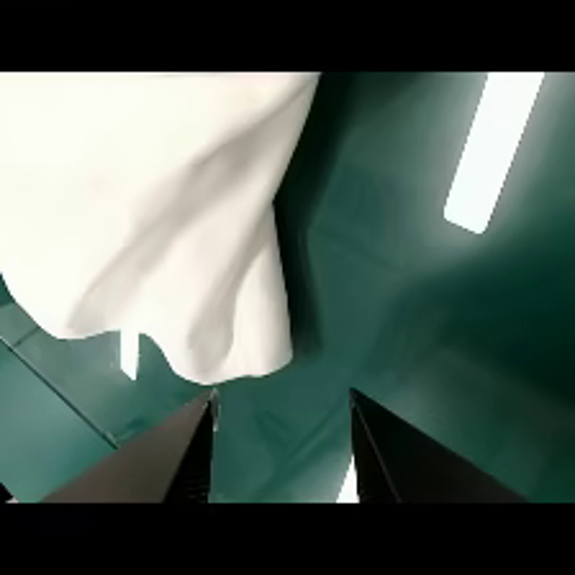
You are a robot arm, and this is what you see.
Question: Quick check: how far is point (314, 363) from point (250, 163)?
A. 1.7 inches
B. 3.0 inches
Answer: B.

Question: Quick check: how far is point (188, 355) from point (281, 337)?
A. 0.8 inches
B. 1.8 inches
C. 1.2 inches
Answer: C.

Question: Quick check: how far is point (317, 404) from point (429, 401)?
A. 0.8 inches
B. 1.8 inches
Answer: B.

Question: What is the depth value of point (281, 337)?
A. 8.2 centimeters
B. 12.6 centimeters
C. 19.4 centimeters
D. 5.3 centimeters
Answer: C.

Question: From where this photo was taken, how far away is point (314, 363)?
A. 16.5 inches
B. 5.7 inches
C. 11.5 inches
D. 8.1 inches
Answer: D.

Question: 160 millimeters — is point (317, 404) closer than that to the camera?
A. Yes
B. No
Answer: B.

